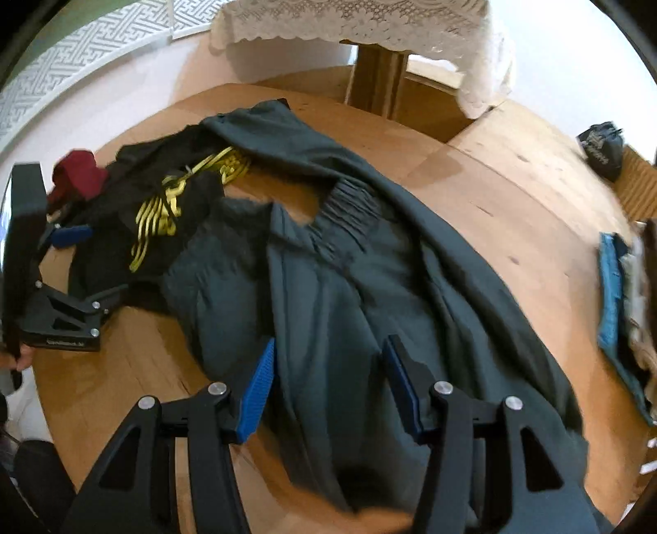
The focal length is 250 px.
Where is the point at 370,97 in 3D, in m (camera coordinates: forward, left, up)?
(0.641, -0.131, 0.547)

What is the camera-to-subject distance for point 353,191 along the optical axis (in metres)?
0.206

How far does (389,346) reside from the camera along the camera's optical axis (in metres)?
0.103

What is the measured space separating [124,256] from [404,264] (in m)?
0.259

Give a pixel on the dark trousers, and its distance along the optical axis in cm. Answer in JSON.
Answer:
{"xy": [349, 288], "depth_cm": 15.5}

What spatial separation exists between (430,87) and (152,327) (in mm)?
1087

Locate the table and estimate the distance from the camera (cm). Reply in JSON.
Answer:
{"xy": [513, 197], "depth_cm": 29.1}

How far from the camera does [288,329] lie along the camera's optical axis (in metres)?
0.124

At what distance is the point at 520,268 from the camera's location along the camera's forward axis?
0.218 meters

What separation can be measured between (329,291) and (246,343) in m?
0.056

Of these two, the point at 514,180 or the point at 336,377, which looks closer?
the point at 336,377

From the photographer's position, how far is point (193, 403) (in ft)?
0.203

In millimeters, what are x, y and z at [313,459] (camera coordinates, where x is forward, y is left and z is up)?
(97, 7, -90)

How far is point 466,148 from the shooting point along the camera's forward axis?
1.182ft

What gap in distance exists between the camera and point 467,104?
24.9 cm

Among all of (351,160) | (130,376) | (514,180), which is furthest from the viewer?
(514,180)

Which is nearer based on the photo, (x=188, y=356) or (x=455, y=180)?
(x=188, y=356)

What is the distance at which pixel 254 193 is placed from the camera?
25.5 cm

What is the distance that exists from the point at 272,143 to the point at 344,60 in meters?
0.976
